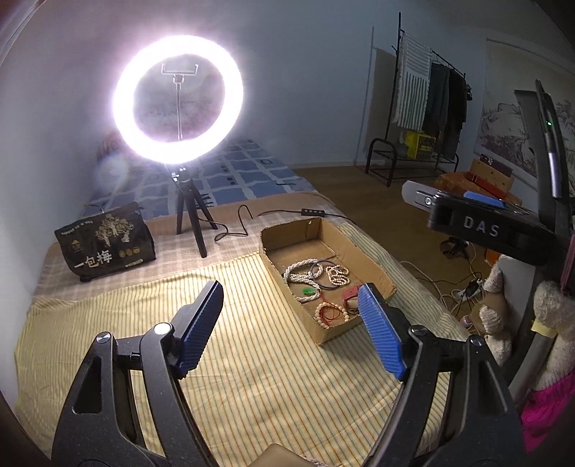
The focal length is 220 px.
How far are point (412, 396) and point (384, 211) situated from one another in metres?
1.535

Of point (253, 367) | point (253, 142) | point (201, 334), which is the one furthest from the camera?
point (253, 142)

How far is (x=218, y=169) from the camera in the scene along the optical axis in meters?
1.016

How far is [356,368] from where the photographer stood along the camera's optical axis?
0.286m

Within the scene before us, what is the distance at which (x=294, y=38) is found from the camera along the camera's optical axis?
1.315 m

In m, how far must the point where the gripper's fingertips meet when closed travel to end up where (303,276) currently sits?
0.318

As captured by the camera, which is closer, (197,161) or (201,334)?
(201,334)

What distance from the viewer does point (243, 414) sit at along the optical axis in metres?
0.219

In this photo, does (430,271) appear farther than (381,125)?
No

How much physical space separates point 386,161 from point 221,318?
2.535 m

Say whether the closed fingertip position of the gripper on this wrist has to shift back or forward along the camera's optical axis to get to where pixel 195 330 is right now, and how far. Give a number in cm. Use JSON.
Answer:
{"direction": "back", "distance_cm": 4.8}

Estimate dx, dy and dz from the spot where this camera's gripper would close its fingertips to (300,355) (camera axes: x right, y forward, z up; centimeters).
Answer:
(2.0, 17.8, -16.9)

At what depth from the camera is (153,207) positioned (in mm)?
675

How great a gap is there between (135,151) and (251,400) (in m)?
0.478

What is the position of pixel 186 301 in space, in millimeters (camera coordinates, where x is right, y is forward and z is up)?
(-194, 375, -143)

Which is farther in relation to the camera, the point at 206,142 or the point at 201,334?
the point at 206,142

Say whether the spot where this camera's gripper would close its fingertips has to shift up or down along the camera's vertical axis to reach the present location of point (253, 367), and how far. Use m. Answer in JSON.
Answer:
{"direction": "down", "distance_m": 0.179}

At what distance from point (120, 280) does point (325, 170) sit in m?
1.914

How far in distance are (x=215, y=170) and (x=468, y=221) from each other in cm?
105.3

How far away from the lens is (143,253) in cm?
42.9

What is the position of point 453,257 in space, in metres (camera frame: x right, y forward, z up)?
(0.972, 1.033, -0.180)

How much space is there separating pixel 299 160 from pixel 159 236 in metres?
1.659

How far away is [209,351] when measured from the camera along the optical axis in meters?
0.298

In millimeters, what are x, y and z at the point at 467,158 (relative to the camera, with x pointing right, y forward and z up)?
(2537, 2273, 974)

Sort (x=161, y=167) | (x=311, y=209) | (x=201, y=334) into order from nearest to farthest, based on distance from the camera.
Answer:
(x=201, y=334) < (x=311, y=209) < (x=161, y=167)

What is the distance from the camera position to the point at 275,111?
5.391 ft

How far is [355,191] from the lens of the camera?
5.469ft
